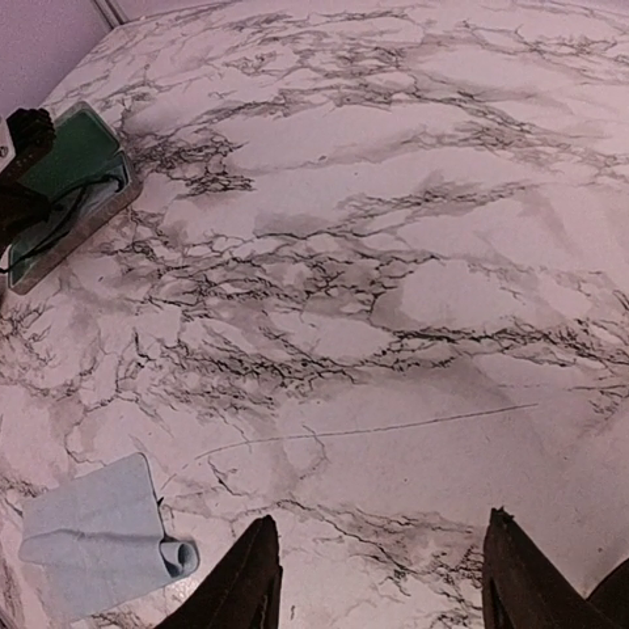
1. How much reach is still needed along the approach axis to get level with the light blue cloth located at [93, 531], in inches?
roughly 3.1 in
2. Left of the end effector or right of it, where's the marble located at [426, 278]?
right
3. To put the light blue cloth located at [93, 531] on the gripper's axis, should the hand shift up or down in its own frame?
down
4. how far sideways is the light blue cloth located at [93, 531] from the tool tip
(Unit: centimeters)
17.9 cm left
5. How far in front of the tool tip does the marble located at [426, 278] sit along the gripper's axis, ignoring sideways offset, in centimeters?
roughly 17.7 cm
